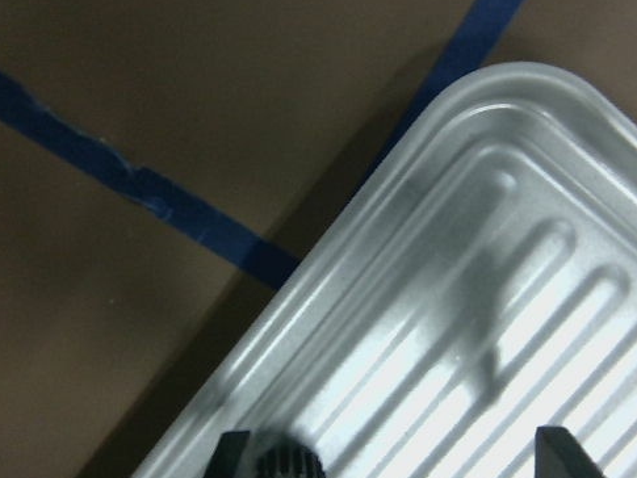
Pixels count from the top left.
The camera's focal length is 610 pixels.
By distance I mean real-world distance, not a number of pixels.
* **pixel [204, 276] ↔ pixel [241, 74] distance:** 5.1 cm
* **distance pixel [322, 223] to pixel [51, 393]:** 8.3 cm
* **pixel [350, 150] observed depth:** 15.1 cm
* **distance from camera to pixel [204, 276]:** 15.7 cm
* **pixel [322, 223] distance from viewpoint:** 15.5 cm
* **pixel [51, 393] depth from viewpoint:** 16.2 cm
